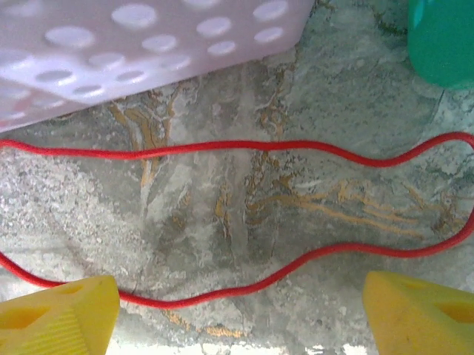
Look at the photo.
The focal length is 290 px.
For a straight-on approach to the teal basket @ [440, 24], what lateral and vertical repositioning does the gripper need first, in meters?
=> 0.053 meters to the right and 0.076 meters up should do it.
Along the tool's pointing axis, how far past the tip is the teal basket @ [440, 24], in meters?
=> Approx. 0.018 meters.
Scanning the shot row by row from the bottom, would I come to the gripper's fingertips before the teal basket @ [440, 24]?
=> Yes.
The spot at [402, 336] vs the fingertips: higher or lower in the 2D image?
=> In the 2D image, the spot at [402, 336] appears lower than the fingertips.
